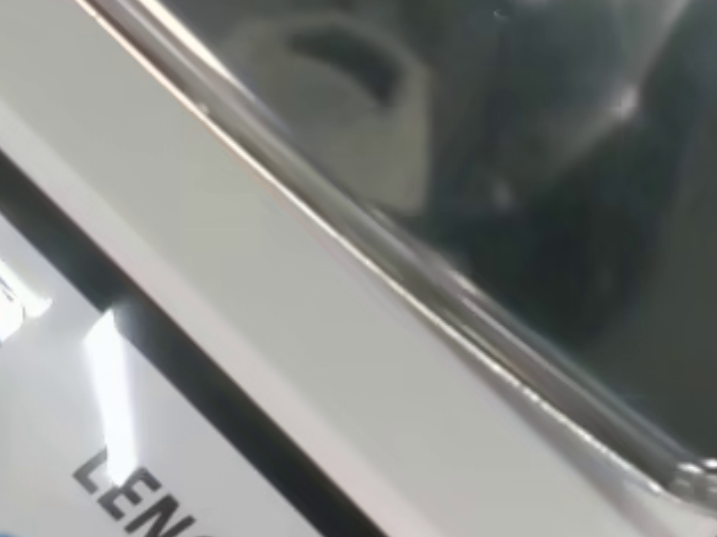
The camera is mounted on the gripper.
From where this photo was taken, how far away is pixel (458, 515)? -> 168 mm.
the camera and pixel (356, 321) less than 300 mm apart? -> Yes.
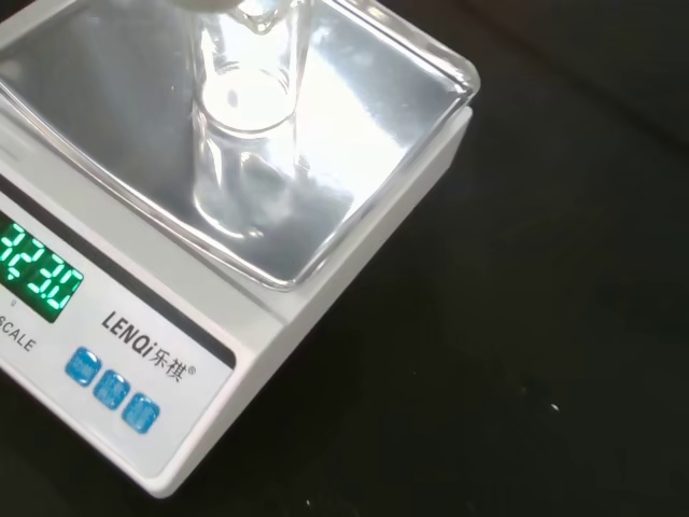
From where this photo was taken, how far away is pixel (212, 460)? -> 310 mm.
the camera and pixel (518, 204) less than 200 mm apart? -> No.
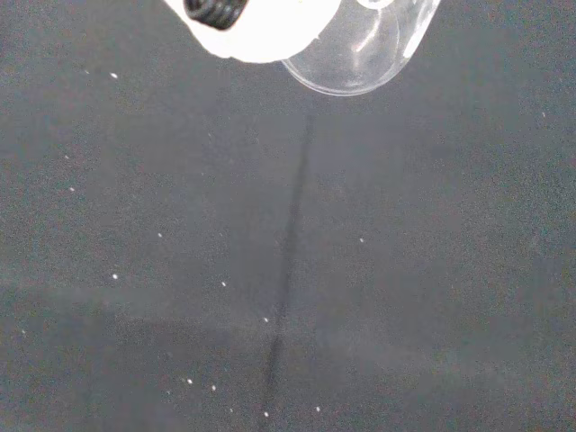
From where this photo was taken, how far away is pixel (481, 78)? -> 414 mm.
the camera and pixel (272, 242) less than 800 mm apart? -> Yes.
